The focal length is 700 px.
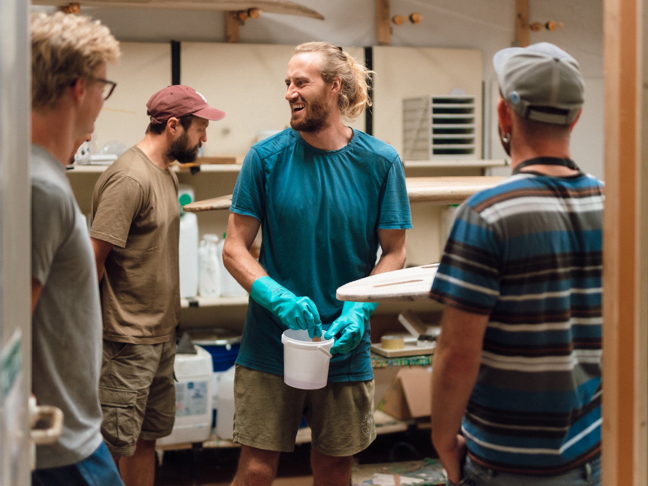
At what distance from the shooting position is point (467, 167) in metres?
4.29

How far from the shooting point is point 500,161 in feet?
13.1

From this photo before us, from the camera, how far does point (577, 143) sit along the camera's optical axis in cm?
448

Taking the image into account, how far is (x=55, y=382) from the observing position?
3.82 ft

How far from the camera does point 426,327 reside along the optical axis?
3945 millimetres

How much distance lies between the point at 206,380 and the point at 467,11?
2682mm

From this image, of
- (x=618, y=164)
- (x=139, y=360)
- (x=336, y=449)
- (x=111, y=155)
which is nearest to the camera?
(x=618, y=164)

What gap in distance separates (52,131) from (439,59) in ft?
11.2

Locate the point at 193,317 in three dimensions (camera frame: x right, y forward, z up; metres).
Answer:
(-0.73, 3.98, -0.42)

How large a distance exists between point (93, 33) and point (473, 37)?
141 inches

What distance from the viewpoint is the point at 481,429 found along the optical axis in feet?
4.34

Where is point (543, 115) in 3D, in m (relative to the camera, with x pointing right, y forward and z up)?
(0.40, 1.27, 0.23)

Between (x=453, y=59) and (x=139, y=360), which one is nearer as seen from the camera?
(x=139, y=360)

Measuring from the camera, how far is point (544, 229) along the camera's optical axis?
4.05ft

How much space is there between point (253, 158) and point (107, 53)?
1.14 metres

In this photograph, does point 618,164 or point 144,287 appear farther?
point 144,287

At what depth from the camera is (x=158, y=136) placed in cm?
289

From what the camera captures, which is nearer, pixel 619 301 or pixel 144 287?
pixel 619 301

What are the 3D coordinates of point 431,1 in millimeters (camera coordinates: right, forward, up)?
(648, 4232, 1455)

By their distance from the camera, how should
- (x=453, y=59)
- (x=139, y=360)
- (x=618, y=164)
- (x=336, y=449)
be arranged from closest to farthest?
1. (x=618, y=164)
2. (x=336, y=449)
3. (x=139, y=360)
4. (x=453, y=59)

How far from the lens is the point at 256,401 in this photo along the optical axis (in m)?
2.22

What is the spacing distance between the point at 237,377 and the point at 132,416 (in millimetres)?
565

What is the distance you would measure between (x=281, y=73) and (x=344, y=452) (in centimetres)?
236
